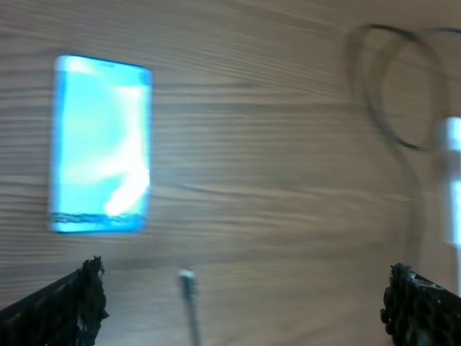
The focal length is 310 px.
Going 5 inches along the direction the fingers point: short of the phone still? Return a boolean.
True
What's the left-right separation from the fingertips to the phone?
5.3 inches left
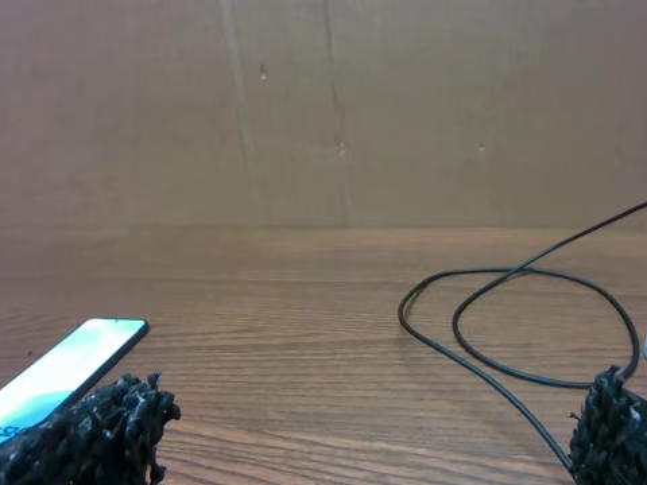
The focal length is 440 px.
What's the left-right separation from the fingertips to the phone?
11.0 inches left
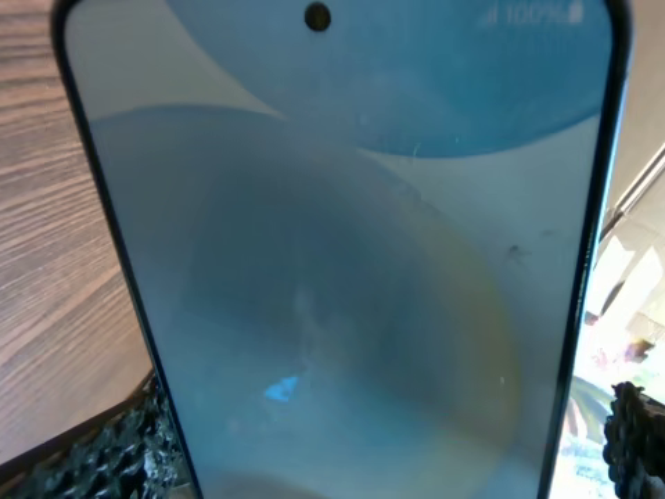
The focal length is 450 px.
What's the left-right separation from the fingertips to the phone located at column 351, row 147?
0.2 inches left
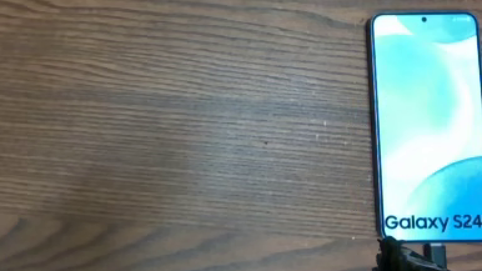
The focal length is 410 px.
What's the left-right separation from the fingertips to the phone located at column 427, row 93?
6.5 inches right
